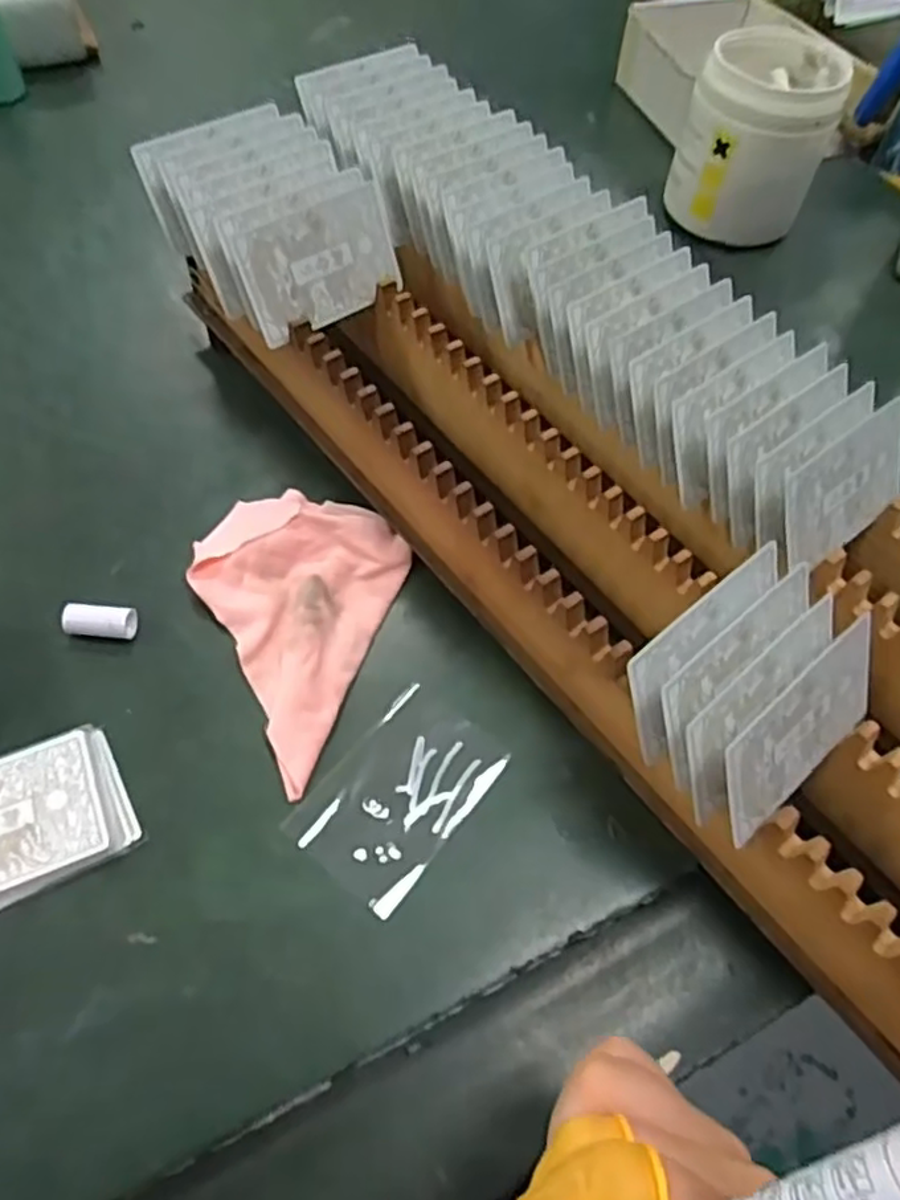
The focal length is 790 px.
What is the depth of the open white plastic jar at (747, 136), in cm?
54.3
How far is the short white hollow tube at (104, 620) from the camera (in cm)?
36.4
